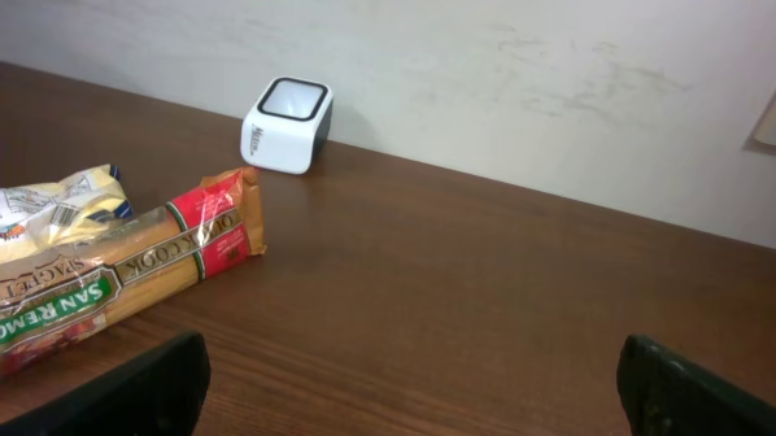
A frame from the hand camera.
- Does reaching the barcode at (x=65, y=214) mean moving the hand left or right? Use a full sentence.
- Relative to the gripper, the barcode at (x=65, y=214) is on the left.
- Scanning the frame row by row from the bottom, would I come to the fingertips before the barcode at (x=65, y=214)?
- Yes.
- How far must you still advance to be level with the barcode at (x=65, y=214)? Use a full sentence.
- The forward distance from the fingertips along the tool axis to the barcode at (x=65, y=214) is 200mm.
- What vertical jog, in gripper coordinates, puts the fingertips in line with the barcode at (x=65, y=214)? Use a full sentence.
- The up/down move of the end effector in its own frame that lines it up with the barcode at (x=65, y=214) is 65mm down.
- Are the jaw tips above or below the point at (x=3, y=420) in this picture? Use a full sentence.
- In the picture, the jaw tips are above the point at (x=3, y=420).
